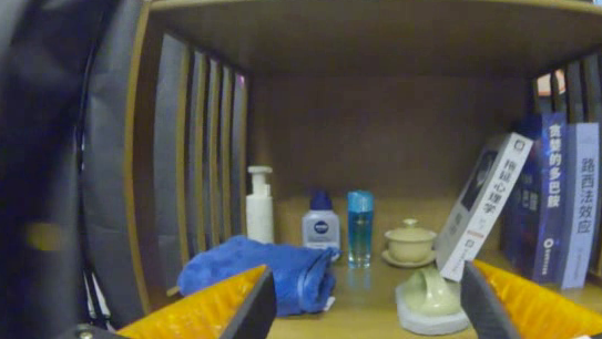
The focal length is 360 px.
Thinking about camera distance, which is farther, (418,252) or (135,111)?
(418,252)

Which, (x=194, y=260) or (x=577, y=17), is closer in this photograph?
(x=577, y=17)

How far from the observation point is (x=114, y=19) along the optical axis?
66.4 centimetres

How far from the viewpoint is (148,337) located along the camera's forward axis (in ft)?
0.307

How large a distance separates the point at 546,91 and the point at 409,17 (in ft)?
1.257

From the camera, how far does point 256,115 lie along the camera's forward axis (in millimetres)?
671

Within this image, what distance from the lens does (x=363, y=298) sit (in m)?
0.434

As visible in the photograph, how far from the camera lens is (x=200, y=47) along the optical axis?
0.451m

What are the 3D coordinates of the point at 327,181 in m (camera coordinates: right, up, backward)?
(0.047, -0.024, -0.655)

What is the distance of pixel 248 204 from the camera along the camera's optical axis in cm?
58.6

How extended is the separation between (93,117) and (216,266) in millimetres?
491

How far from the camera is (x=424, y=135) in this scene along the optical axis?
2.021 feet

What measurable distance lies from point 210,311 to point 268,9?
1.065 ft

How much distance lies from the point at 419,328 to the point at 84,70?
0.790m

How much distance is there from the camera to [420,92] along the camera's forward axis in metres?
0.611

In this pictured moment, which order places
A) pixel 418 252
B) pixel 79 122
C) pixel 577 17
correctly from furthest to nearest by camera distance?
pixel 79 122 > pixel 418 252 > pixel 577 17

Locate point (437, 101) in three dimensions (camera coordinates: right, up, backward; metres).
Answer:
(0.242, 0.139, -0.607)
